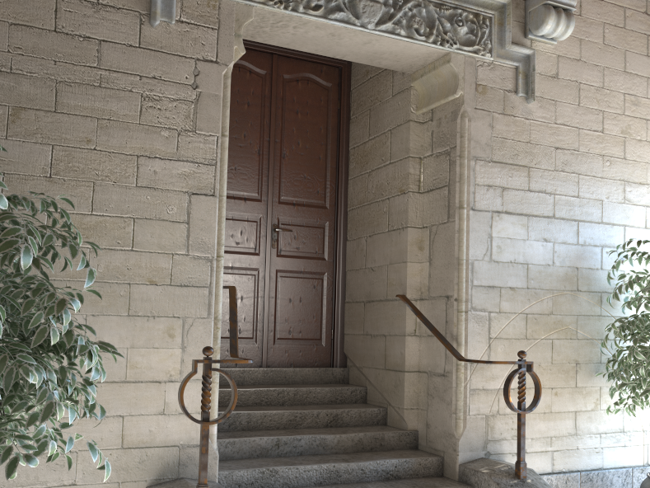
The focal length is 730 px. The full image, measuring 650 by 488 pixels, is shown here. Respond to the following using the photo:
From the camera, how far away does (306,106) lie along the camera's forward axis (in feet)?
15.8

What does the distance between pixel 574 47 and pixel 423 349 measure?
6.45ft

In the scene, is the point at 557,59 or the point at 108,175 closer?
the point at 108,175

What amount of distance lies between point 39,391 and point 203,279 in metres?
1.16

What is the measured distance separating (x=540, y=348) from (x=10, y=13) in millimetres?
3023

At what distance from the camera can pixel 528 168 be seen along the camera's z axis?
404 cm

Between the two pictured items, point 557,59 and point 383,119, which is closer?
point 557,59

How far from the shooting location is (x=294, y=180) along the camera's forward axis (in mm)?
4749

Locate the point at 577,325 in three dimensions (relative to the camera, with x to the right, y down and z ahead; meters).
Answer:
(1.44, 0.46, 4.10)

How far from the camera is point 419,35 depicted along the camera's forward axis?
149 inches

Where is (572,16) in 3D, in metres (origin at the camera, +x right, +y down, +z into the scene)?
(1.36, -1.25, 4.03)

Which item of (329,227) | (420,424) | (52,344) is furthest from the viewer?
(329,227)

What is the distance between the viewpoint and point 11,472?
6.61 ft

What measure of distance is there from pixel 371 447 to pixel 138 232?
5.71 ft

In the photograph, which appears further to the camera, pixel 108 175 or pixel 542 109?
pixel 542 109

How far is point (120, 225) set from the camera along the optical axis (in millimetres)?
3078

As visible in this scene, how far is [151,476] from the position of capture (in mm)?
3033

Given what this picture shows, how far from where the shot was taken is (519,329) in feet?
12.9

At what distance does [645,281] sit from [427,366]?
4.86ft

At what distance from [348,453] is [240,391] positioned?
734mm

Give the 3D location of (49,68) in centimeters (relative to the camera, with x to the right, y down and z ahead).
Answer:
(-112, -71, 302)

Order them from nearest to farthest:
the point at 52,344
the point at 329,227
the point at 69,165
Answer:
the point at 52,344
the point at 69,165
the point at 329,227

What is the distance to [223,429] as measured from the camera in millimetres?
3820
